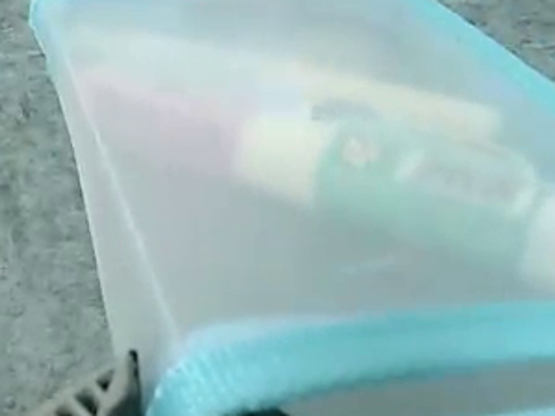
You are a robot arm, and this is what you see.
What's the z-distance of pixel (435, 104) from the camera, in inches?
8.8 inches

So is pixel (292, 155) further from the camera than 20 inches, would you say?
nope

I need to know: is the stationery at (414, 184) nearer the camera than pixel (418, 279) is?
nope

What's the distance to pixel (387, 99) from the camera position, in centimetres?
22.5 centimetres

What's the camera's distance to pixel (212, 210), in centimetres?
18.0 centimetres

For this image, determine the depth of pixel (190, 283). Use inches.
6.2 inches

